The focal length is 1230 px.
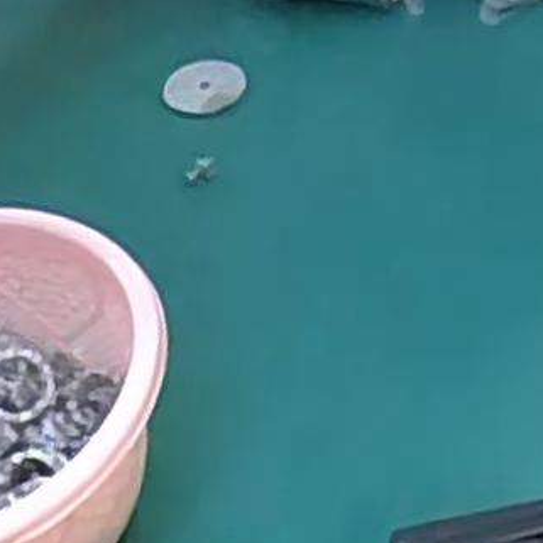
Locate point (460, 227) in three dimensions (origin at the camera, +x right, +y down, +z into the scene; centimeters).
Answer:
(10.0, -2.3, 63.9)

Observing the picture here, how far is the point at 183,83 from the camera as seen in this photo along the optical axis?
66.4cm

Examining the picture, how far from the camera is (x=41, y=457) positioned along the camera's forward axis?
1.469ft

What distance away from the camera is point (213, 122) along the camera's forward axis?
621mm

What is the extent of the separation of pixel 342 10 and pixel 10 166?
0.199 m

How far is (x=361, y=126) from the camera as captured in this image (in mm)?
638

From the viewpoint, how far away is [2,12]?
75.3 cm

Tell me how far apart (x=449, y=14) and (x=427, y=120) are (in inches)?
2.68

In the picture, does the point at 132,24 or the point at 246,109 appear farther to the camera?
the point at 132,24

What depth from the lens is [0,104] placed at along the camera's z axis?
0.701 m

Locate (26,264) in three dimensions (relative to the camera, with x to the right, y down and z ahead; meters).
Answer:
(-0.093, -0.003, 0.478)

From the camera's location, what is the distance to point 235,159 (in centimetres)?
60.9

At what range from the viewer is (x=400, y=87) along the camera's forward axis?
25.46 inches

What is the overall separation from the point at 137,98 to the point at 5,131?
0.073 m

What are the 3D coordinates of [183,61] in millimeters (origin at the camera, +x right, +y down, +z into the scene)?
(-48, -115, 673)

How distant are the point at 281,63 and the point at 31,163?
13.9 cm

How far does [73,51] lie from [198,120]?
129 millimetres

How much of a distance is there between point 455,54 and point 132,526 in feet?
1.053

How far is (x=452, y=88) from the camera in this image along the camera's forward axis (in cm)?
64.9
